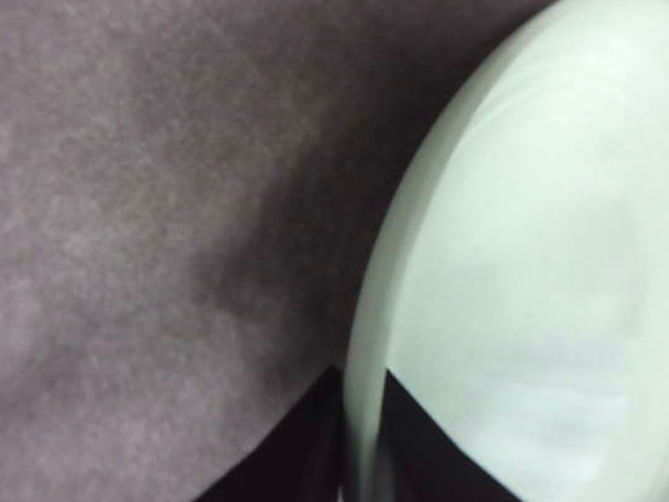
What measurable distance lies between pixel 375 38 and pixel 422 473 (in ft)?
0.35

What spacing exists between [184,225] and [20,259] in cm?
3.5

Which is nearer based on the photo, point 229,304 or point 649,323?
point 229,304

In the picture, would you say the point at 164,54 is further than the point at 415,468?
Yes

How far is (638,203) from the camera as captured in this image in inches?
7.02

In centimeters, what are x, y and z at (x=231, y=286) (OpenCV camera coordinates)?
(-2.6, 0.9, 14.4)

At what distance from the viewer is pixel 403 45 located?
0.482ft

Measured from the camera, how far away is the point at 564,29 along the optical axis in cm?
14.5

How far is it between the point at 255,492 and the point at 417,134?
105 mm

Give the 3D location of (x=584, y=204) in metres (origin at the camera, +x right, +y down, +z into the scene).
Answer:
(0.075, -0.014, 0.168)

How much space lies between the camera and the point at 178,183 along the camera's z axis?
0.445 ft

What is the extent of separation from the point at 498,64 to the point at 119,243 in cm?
9.8

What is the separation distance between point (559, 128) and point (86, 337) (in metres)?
0.13

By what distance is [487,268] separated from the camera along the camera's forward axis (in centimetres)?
15.3

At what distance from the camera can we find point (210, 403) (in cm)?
14.8

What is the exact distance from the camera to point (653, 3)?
0.16 metres

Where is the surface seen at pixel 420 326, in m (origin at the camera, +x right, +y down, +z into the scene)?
(0.022, 0.019, 0.144)

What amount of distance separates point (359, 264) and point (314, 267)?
1.3 centimetres

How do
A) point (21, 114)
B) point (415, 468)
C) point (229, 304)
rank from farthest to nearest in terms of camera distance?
point (229, 304) > point (21, 114) > point (415, 468)

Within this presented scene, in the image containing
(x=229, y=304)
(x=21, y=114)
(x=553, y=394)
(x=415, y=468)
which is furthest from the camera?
(x=553, y=394)

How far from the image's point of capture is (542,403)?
173mm

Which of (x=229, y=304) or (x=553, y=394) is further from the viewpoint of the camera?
(x=553, y=394)

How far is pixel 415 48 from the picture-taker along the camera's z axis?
0.15m
